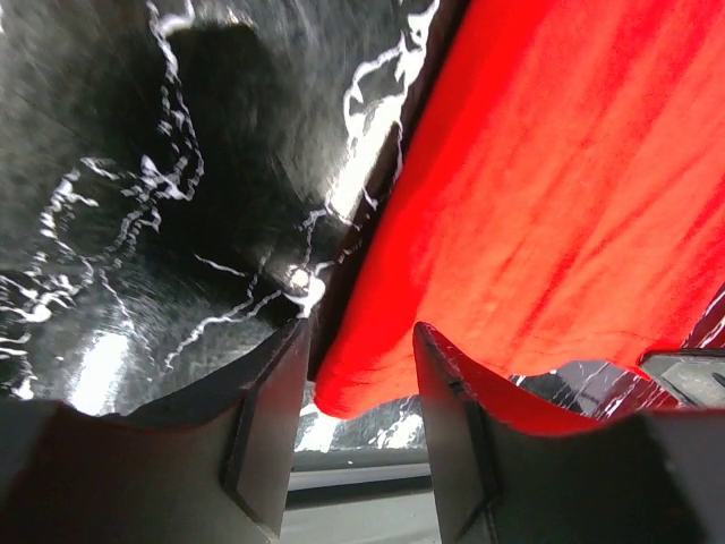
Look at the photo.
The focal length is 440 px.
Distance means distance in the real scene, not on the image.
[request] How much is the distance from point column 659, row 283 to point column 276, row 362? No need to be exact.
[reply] approx. 22 centimeters
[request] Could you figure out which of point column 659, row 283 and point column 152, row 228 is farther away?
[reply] point column 659, row 283
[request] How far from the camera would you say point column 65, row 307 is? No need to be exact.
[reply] approx. 11 centimeters
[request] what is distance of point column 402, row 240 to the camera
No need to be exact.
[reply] approx. 14 centimeters
